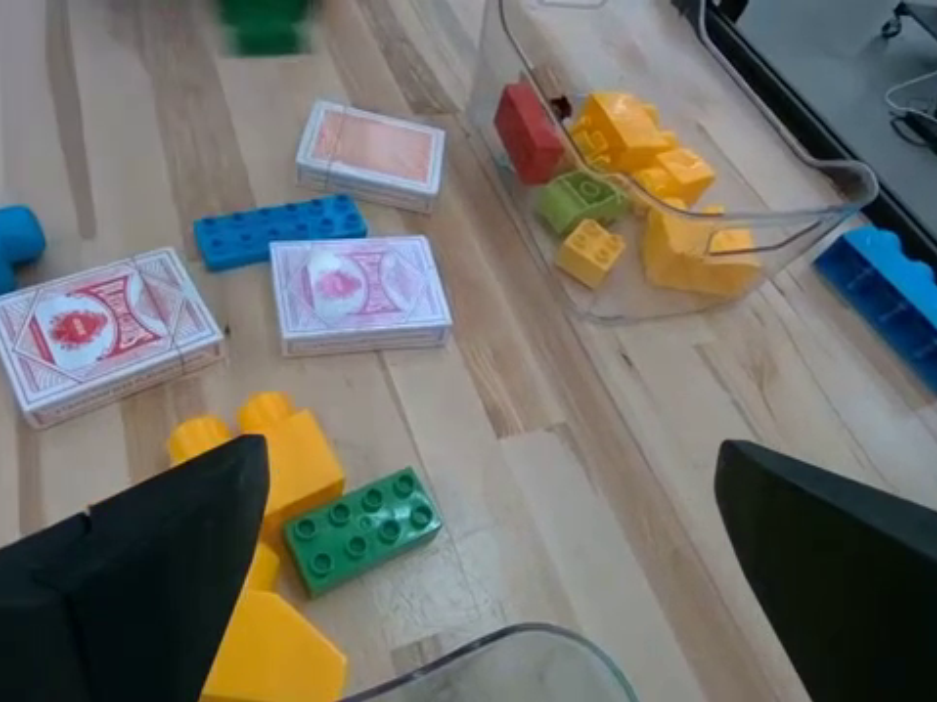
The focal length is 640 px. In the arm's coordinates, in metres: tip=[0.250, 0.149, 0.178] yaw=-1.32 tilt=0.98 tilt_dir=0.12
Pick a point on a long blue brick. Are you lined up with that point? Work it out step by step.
Long blue brick: pixel (284, 231)
Where the gripper would land if it went straight down: (373, 659)
Offset right in the image ≈ -0.068 m
Offset up in the image ≈ 0.223 m
Image right, in the arm's axes = (cos(yaw), sin(yaw)) = (cos(-1.32), sin(-1.32)) = (0.248, -0.969)
Image up, in the arm's axes = (-sin(yaw), cos(yaw)) = (0.969, 0.248)
Move = offset right · image right + offset up · image up = -0.068 · (0.248, -0.969) + 0.223 · (0.969, 0.248) = (0.199, 0.121) m
Goal = tip + move = (0.250, 0.149) + (0.199, 0.121) = (0.449, 0.270) m
Distance to move = √(0.199² + 0.121²) = 0.233 m
Lined up (within 0.02 m)? 0.233 ≥ 0.02, so no
